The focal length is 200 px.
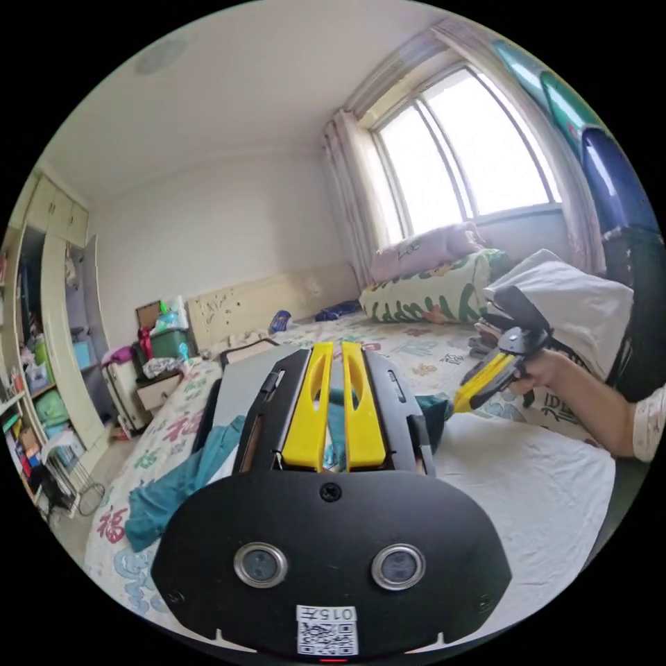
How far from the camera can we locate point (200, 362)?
5.949 ft

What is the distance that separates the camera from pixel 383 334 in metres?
1.266

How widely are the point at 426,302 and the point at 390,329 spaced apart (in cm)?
31.5

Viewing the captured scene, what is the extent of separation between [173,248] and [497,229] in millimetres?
3699

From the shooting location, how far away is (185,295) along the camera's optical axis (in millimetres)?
2098

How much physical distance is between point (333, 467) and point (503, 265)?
46.92 inches

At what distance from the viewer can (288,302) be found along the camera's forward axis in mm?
2638

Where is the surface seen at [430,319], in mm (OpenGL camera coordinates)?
(619, 139, -1207)

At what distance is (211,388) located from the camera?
1.017m

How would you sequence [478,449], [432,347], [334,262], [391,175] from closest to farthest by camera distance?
[478,449] → [432,347] → [391,175] → [334,262]

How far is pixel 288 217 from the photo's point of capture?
8.322ft

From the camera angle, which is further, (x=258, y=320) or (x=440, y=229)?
(x=258, y=320)

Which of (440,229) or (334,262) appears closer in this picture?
(440,229)

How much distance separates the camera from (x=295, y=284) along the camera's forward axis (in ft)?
8.768

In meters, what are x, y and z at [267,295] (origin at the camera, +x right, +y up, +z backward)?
(-0.957, 0.608, -2.529)

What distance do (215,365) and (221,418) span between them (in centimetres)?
121.1

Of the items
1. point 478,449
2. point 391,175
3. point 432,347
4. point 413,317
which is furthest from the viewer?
point 391,175

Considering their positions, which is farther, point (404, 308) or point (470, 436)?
point (404, 308)

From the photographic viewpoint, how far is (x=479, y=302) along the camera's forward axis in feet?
2.757

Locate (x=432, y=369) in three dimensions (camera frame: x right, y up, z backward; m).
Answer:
(0.347, -0.105, -0.656)

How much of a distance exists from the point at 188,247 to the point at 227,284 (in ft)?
2.751

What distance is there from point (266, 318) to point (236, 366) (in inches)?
50.17

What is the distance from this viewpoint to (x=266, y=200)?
2.372 m
